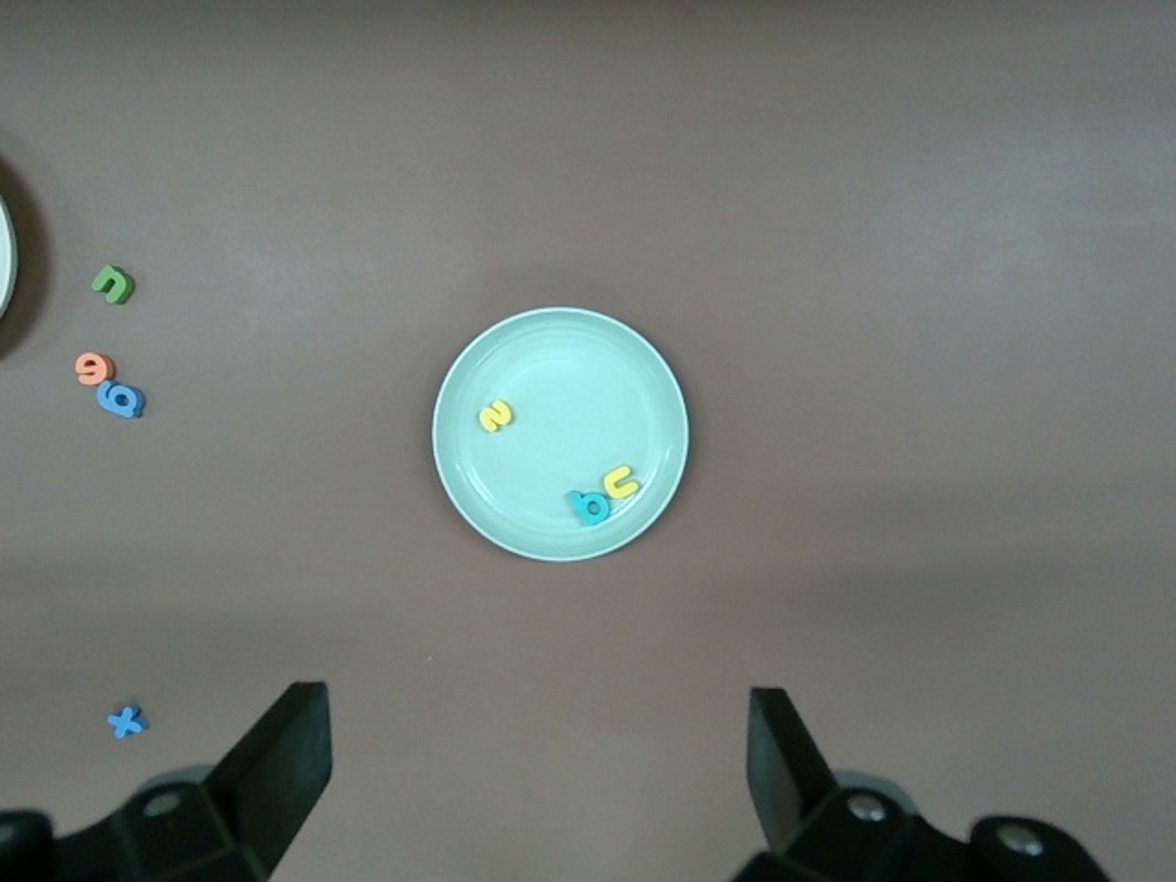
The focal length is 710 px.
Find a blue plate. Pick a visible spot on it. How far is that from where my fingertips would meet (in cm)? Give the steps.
Where the fingertips would meet: at (545, 702), depth ≈ 16.4 cm
Blue plate: at (590, 394), depth ≈ 56.8 cm
Ahead = object depth − fingertip depth = 56.8 − 16.4 = 40.4 cm
Right of the fingertips ≈ 0.9 cm
Down from the fingertips ≈ -9.9 cm
Straight-line distance = √(ahead² + right² + down²) = √(40.4² + 0.9² + (-9.9)²) = 41.6 cm
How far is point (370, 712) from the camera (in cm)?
61.5
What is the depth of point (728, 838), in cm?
62.6
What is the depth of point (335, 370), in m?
0.576
